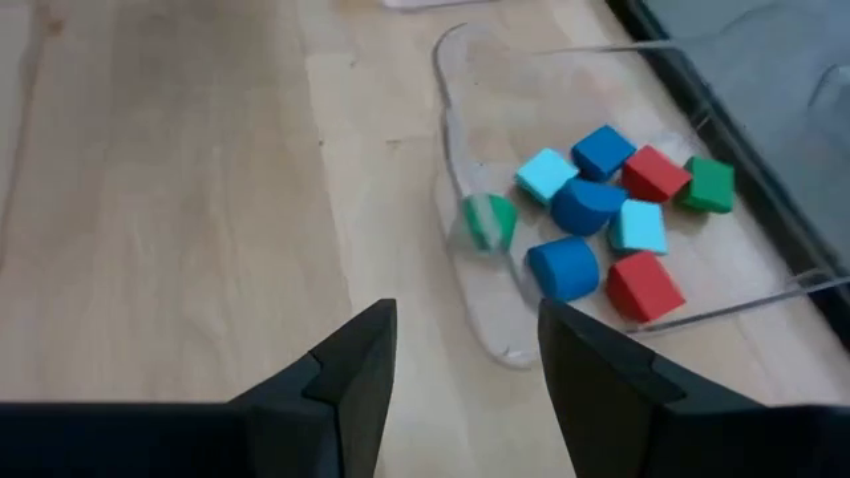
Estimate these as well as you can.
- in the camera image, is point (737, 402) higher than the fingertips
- No.
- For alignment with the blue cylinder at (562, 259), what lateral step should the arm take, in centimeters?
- Right: 6.9 cm.
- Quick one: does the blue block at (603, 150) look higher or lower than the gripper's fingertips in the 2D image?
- Higher.
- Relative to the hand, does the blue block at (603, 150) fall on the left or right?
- Right.
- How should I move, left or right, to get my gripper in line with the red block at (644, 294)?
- Right.
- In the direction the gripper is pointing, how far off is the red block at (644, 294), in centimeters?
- 12.8 cm.
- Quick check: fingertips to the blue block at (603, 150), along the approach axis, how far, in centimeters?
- 20.8 cm.
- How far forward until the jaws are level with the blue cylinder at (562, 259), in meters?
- 0.142 m.
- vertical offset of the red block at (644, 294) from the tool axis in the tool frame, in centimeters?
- Down: 6.0 cm.
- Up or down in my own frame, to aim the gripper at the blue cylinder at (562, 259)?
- Down.
